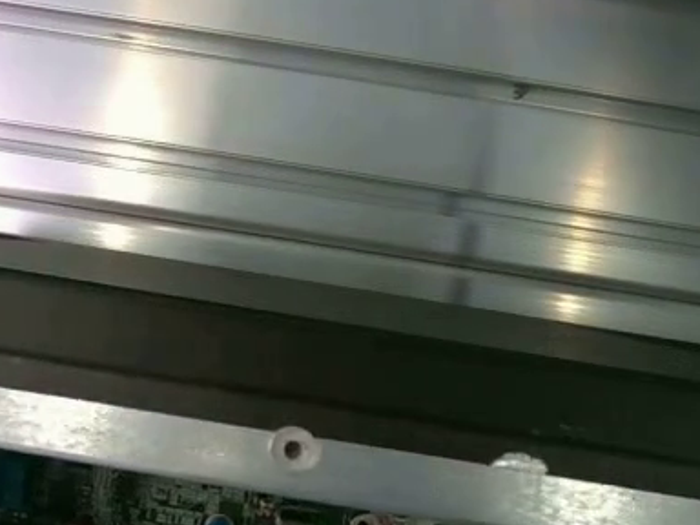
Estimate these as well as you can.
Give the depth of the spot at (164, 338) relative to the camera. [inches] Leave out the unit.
2.8
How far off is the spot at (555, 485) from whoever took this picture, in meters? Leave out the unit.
0.075
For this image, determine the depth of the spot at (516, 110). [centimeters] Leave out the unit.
25.6
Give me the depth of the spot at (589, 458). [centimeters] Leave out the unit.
7.5
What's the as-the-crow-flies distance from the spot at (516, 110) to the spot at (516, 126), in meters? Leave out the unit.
0.006
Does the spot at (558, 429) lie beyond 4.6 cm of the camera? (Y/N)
Y
